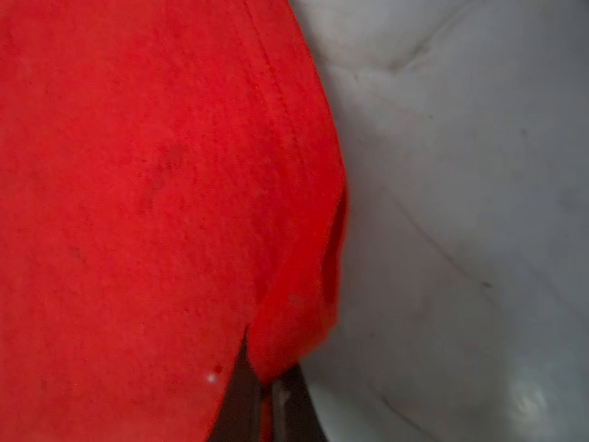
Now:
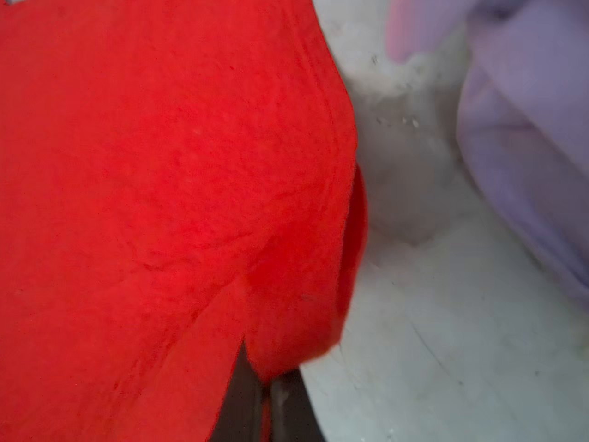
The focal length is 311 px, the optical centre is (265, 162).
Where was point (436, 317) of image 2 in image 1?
[440, 183]
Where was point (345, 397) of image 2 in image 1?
hidden
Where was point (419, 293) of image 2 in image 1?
[408, 149]
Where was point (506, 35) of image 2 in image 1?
moved
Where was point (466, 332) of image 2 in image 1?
[495, 198]
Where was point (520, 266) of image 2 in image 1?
out of view
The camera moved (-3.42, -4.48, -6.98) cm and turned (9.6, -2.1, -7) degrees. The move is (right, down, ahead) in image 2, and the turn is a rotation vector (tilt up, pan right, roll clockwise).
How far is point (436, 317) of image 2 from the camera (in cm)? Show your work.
Match in image 1: (440, 183)
Lens distortion: small, but non-square pixels can throw off triangulation
Estimated depth ~ 14.9 cm
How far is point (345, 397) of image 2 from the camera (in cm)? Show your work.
Match in image 1: hidden, so can't triangulate
Estimated depth ~ 15.6 cm
